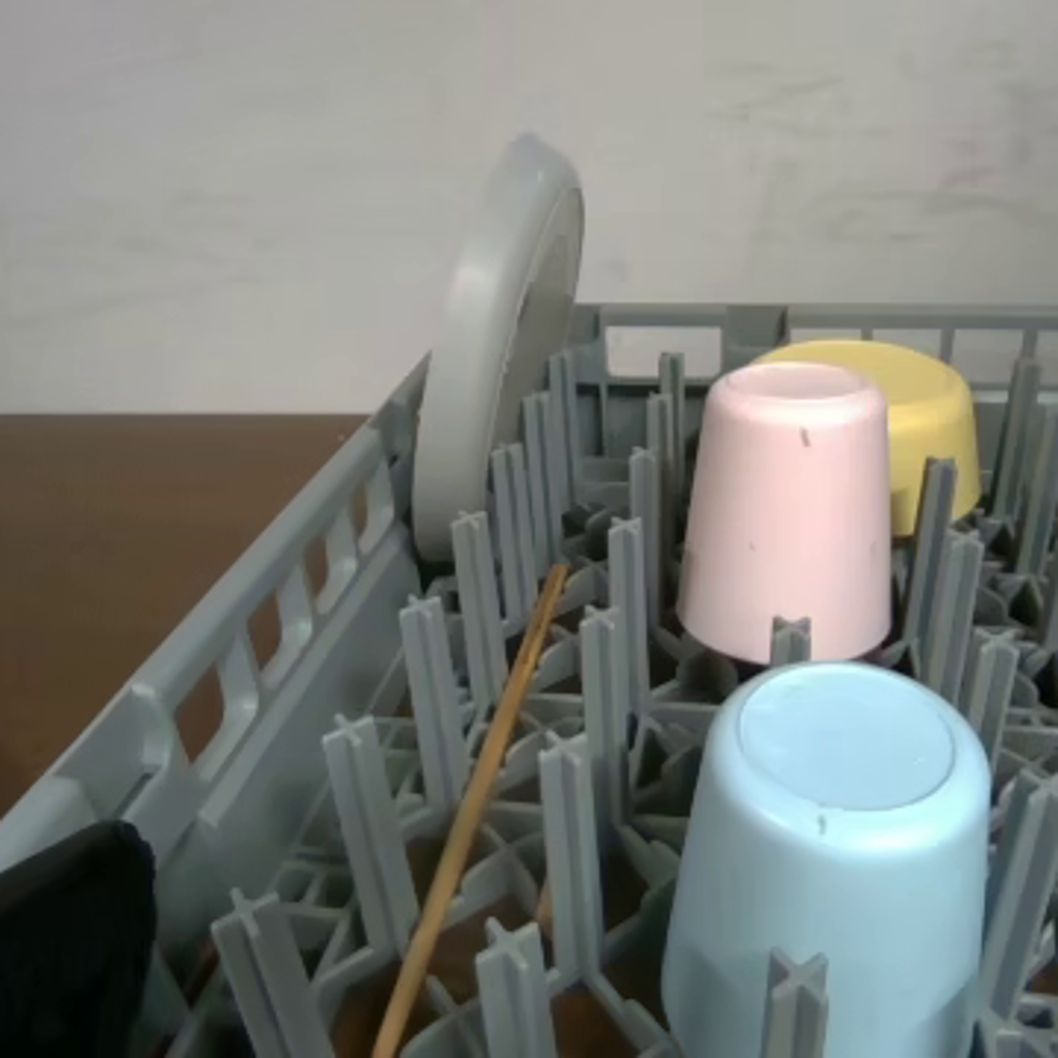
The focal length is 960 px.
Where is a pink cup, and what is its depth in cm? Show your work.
Pixel: (789, 515)
Edge pixels: (689, 511), (886, 511)
Size in pixels = 886 − 689 = 197 px
Physical size ≈ 6.3 cm
Distance from the camera = focal length × physical size / size in pixels = 960 × 6.3 / 197 = 30.7 cm
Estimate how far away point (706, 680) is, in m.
0.362
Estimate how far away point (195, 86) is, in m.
0.560
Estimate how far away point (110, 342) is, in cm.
65.0
